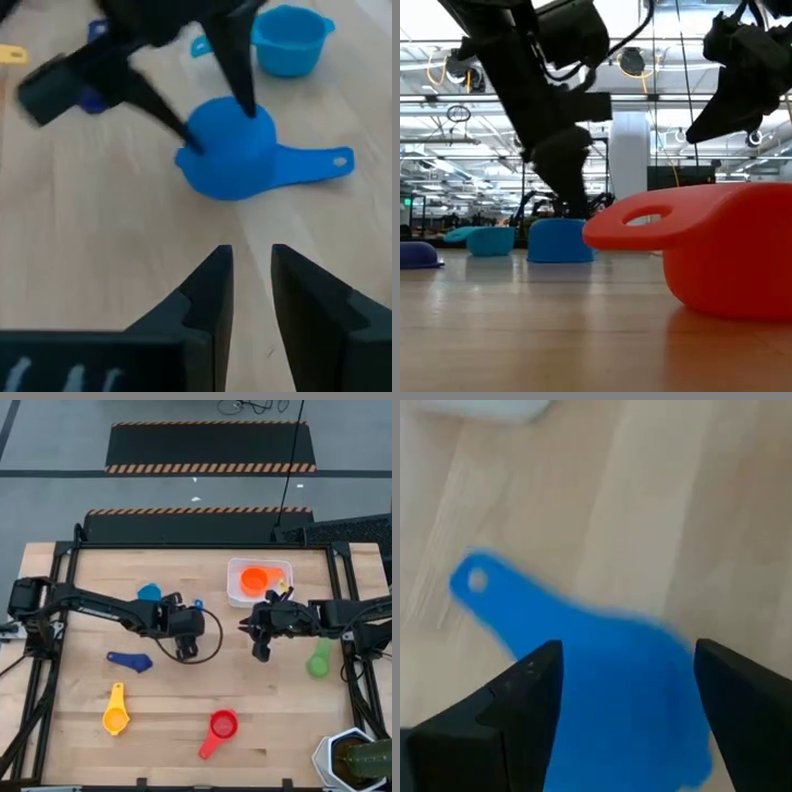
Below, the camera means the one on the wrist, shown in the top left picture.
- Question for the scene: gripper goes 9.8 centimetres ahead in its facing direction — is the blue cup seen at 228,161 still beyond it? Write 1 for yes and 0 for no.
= 1
